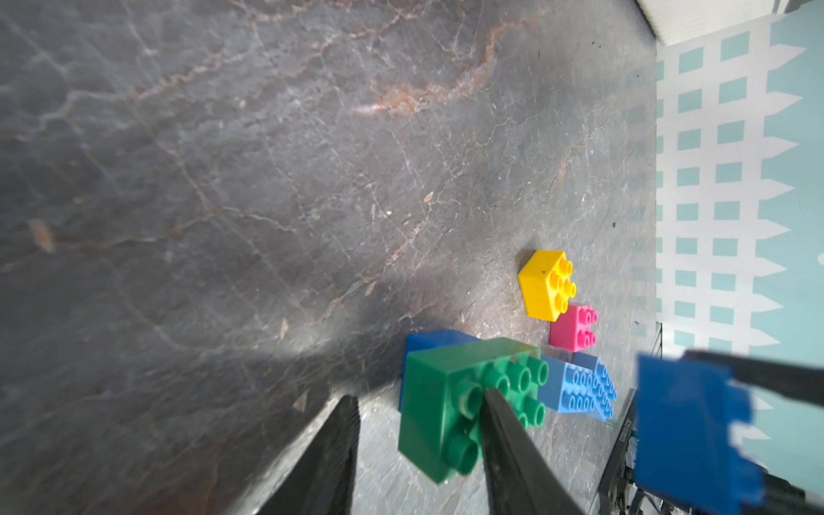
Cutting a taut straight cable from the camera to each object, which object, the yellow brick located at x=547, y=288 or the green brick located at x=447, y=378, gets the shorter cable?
the green brick

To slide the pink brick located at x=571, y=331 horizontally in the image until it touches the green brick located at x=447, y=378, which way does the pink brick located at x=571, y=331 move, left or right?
left

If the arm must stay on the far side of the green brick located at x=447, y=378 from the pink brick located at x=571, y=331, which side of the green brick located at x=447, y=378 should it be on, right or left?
left

